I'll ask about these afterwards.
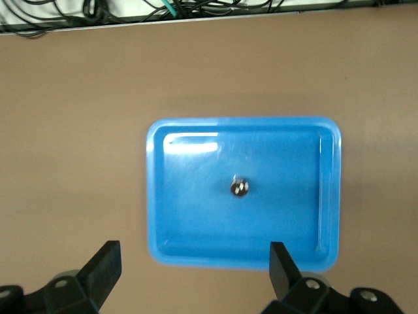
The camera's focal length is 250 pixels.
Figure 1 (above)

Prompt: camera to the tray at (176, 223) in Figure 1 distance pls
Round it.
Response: It's about 48 cm away.

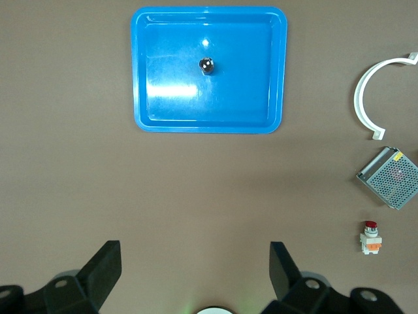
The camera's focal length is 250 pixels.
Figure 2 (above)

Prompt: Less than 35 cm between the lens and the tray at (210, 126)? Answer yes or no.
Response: no

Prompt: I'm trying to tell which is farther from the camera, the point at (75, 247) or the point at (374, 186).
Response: The point at (75, 247) is further away.

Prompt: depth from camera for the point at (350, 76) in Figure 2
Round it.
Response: About 57 cm from the camera.

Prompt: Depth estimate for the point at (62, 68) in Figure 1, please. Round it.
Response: Roughly 49 cm from the viewpoint.

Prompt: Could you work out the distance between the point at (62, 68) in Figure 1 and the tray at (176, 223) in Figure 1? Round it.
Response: Straight line: 37 cm.

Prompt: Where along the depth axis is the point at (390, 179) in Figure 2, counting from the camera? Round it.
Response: 58 cm.

